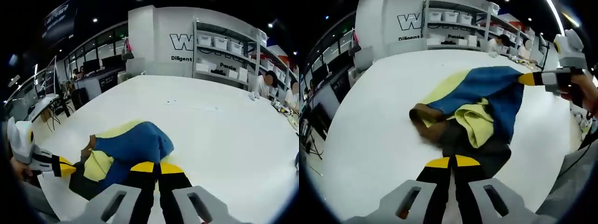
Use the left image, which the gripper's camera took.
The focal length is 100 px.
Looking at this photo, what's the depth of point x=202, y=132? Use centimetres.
22.0 cm.
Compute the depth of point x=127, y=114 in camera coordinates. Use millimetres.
About 324 mm from the camera.
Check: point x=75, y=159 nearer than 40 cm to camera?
yes
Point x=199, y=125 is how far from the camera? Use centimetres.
Roughly 24.2 cm from the viewpoint.
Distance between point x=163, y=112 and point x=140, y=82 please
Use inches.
Close to 15.9 in.
